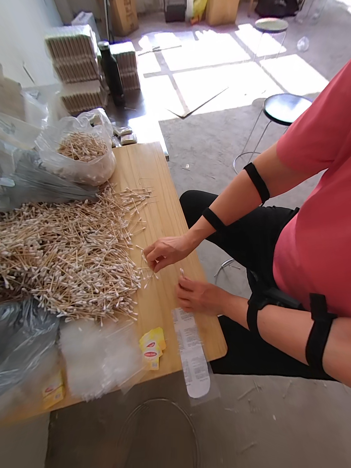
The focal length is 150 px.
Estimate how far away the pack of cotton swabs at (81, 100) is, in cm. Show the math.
Edge pixels: (62, 102), (106, 90)
Actual size ≈ 24.2 cm
Size in the image = √((106 - 62)² + (102 - 90)²) = 46 px
Depth = focal length × actual size / size in the image = 150 × 24.2 / 46 = 78.9 cm
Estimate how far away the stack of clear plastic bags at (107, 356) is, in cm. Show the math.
Edge pixels: (64, 360), (144, 360)
Actual size ≈ 18.1 cm
Size in the image = 144 - 64 = 80 px
Depth = focal length × actual size / size in the image = 150 × 18.1 / 80 = 33.9 cm
